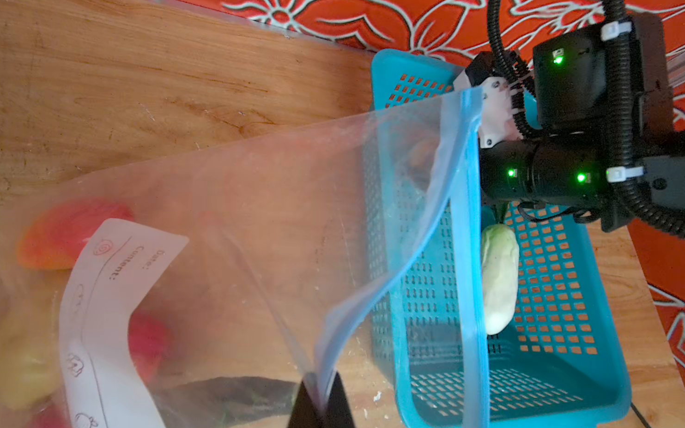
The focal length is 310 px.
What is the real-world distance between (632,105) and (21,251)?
0.48m

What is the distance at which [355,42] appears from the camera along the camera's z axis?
1.637ft

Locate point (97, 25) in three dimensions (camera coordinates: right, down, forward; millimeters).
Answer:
(-284, -204, 334)

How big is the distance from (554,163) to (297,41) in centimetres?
35.5

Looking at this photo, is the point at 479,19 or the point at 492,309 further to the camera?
the point at 479,19

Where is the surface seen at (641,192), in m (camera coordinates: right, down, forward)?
(0.188, -0.013, 0.212)

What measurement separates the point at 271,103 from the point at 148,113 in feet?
0.47

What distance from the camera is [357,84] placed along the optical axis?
0.46 metres

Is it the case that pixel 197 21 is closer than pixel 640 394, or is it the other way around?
pixel 197 21

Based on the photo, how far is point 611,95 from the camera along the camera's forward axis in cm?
21.7

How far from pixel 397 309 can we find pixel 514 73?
0.744 ft

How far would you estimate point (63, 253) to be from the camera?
0.817 ft

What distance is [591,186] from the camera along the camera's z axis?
239 mm

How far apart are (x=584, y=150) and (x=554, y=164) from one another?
0.02m

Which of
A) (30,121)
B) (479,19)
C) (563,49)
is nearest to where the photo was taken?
(563,49)

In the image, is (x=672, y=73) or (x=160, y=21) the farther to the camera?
(x=672, y=73)

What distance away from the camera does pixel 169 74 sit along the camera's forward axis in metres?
0.35

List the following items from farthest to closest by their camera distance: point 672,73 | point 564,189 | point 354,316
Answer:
point 672,73
point 564,189
point 354,316

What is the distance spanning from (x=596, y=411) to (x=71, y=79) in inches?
23.65

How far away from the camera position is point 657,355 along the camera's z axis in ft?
1.74

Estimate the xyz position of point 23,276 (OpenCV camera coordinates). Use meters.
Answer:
(-0.272, 0.050, 0.243)

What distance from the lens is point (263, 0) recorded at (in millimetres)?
421

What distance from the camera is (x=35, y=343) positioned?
22.9cm
